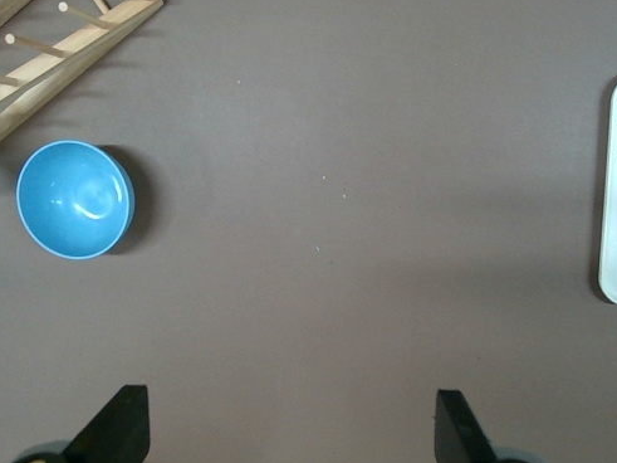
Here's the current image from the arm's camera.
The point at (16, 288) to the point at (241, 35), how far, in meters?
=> Roughly 0.433 meters in a straight line.
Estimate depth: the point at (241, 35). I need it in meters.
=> Its depth is about 0.567 meters.
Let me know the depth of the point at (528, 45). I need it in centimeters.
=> I'd estimate 53.6 centimeters.
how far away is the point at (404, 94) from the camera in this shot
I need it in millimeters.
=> I'd say 557 millimeters.
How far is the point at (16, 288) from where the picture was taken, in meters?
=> 0.642 meters or so.
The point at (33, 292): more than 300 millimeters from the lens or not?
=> Yep
